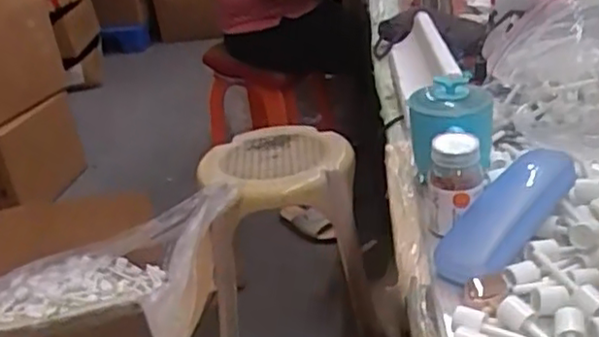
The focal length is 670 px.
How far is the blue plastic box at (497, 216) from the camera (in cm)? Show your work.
Edges: (560, 151), (451, 283)
Physical size ≈ 14.0 cm
Apparent size = √((560 − 451)² + (283 − 151)²) = 171 px
Distance from the camera = focal length × physical size ÷ apparent size = 670 × 14.0 ÷ 171 = 54.9 cm
